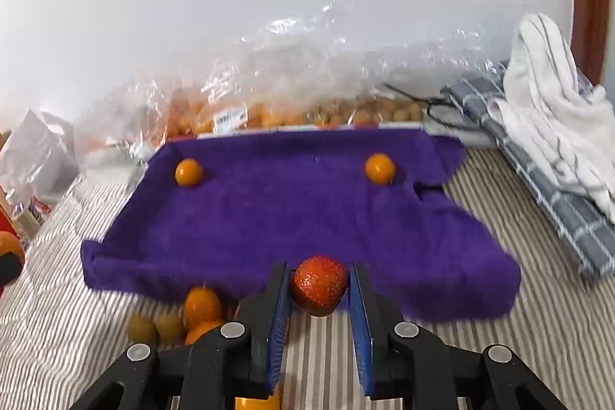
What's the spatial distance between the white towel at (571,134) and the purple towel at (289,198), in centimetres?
Approximately 30.9 centimetres.
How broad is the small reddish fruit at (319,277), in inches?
Around 0.7 inches across.
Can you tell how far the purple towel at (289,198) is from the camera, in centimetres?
It's 32.6 centimetres away.
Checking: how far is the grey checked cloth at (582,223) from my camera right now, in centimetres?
21.3 centimetres, roughly.
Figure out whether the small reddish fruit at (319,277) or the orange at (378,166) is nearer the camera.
The small reddish fruit, it seems.
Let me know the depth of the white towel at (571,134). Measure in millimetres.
Somewhere near 235 millimetres.
